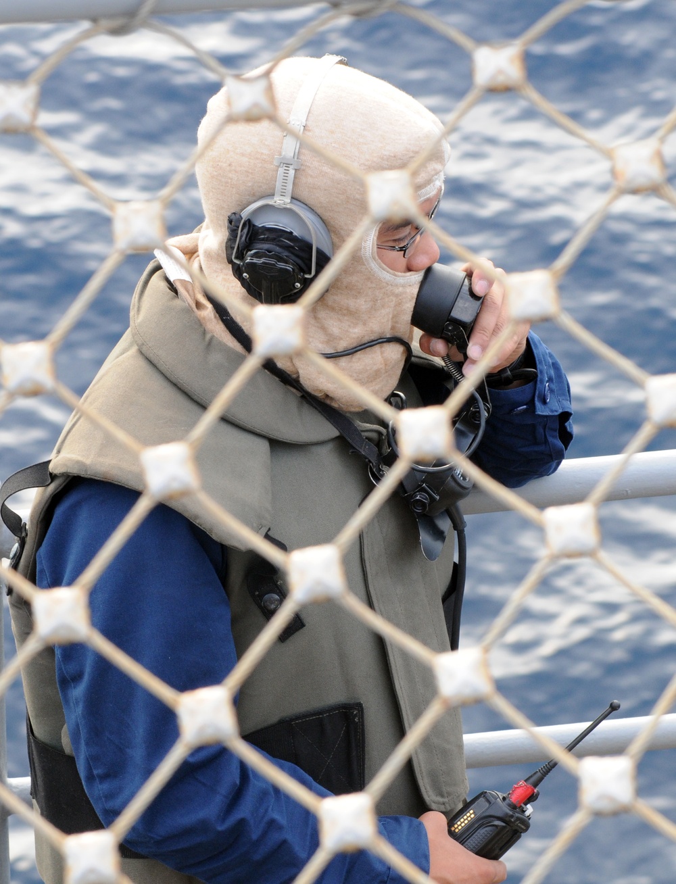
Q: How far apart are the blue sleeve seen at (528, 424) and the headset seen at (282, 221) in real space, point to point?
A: 1.1 feet or so.
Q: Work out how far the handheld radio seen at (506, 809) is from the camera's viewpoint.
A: Roughly 4.8 feet.
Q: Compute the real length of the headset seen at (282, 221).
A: It's about 0.6 feet long.
